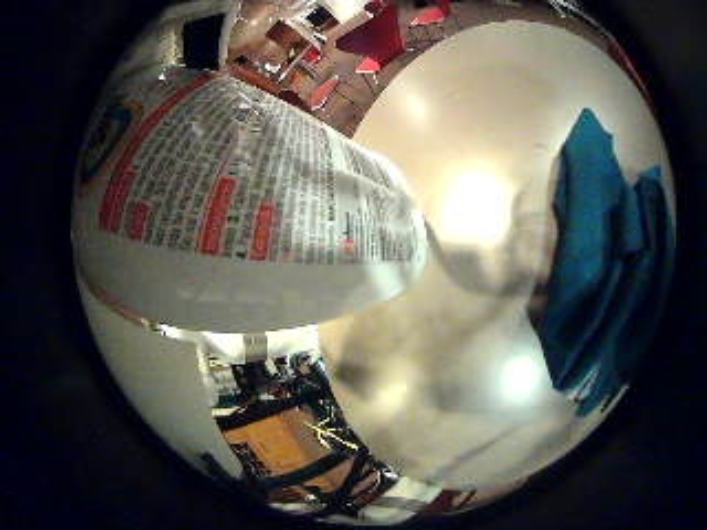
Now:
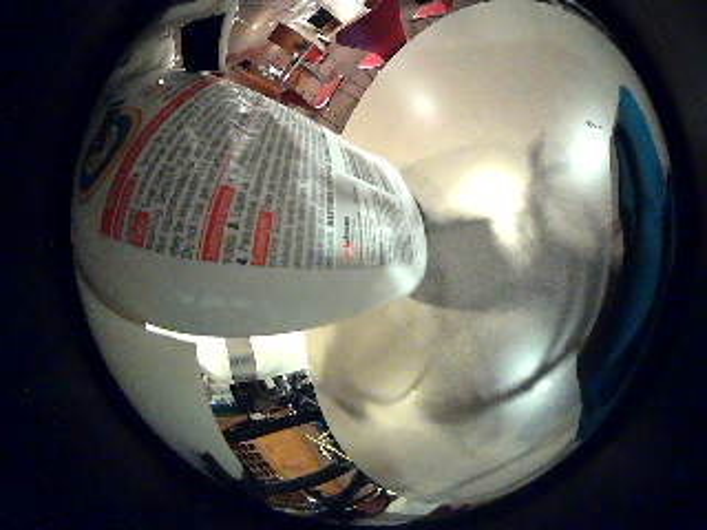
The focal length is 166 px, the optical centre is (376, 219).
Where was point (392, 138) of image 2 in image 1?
[395, 150]
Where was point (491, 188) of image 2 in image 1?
[462, 189]
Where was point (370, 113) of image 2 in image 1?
[376, 128]
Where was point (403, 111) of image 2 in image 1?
[404, 129]
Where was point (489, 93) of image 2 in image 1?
[468, 121]
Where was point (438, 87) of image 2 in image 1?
[431, 112]
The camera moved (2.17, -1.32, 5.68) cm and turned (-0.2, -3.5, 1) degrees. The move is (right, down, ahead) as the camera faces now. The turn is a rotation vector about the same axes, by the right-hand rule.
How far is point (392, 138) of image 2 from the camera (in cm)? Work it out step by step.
Match in image 1: (395, 150)
Lens distortion: small
With the camera's turn undone = (395, 150) rotated by (0.2, 3.5, -1) degrees = (404, 148)
Shift in x = 404 − 392 = 12 px
Pixels from centre = 404 − 376 = 28 px
Depth = (focal length × move right − pixels from centre × move ahead) ÷ shift = (166 × 2.17 − 28 × 5.68) ÷ 12 = (360.22 − 159.04) ÷ 12 = 201.18 ÷ 12 = 16.8 cm
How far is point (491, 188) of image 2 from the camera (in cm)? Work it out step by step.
Match in image 1: (462, 189)
Lens distortion: too large to triangulate
Depth ≈ 9.3 cm
